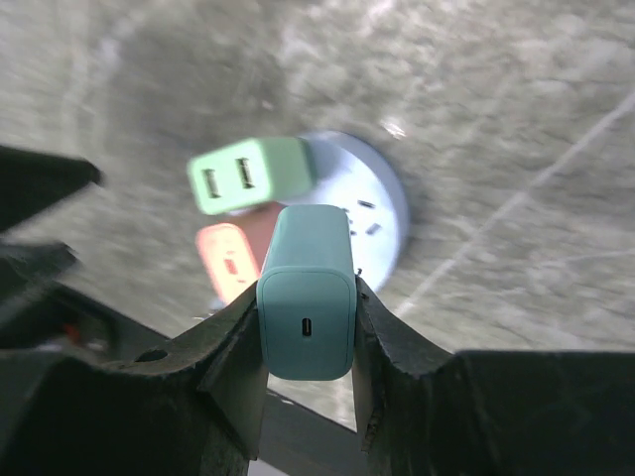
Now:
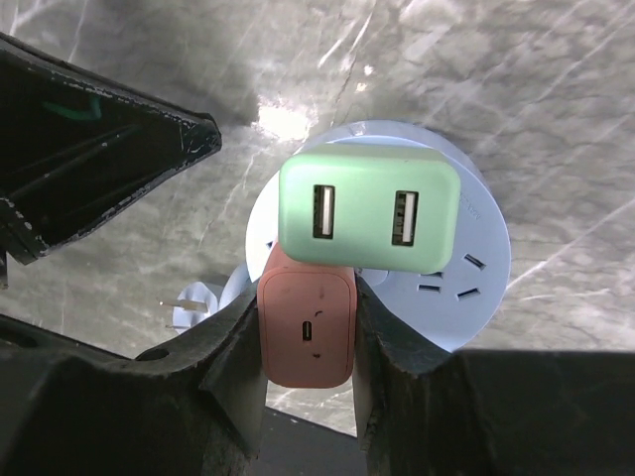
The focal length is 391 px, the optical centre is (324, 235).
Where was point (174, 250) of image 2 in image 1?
[178, 251]
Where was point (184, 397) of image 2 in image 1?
on the gripper
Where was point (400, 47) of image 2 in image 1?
[285, 84]
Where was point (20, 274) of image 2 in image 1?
[97, 269]
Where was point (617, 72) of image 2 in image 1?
[459, 82]
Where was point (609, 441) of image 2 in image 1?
on the gripper
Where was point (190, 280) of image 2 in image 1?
[192, 274]
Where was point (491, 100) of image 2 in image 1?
[362, 118]
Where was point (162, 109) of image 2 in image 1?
moved
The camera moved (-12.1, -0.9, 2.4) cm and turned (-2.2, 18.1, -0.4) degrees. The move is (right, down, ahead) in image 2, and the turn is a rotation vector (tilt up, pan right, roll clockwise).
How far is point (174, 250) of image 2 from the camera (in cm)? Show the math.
In image 1: (178, 251)
Lens distortion: small
Corrected for the turn = (178, 251) rotated by (2.2, -18.1, 0.4) degrees = (12, 236)
Disparity in x = 12 − 174 = -162 px
Pixels from centre = 12 − 324 = -312 px
Depth = (focal length × move right − pixels from centre × move ahead) ÷ disparity = (391 × (-12.1) − (-312) × 2.4) ÷ (-162) = (-4731.1 − (-748.8)) ÷ (-162) = -3982.3 ÷ (-162) = 24.6 cm
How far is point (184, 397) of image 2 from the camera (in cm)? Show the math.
In image 1: it moves with the camera, so can't triangulate
Depth ≈ 6.1 cm
